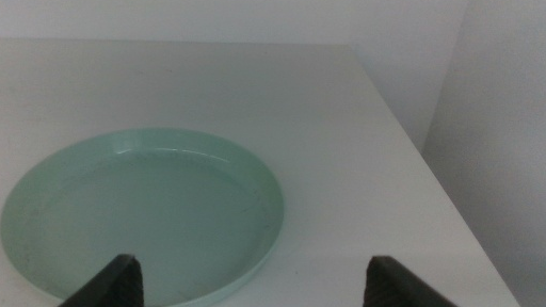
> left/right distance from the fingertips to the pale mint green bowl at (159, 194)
Estimate: 6.0 centimetres to the left.
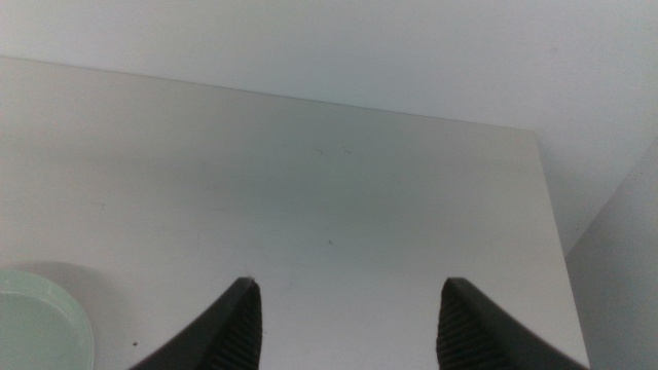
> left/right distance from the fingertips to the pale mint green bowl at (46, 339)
Estimate: 22.6 centimetres to the left.
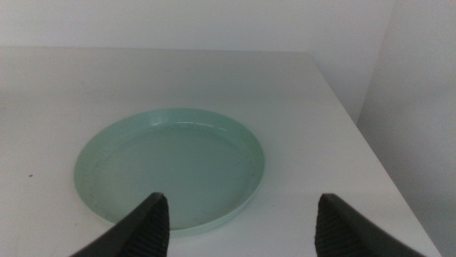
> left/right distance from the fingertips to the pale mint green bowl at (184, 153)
Estimate: 5.5 centimetres to the left.
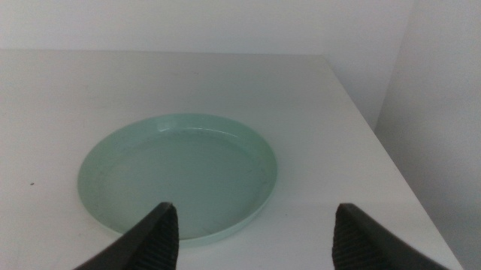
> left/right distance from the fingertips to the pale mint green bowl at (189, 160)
Estimate: 6.0 centimetres to the left.
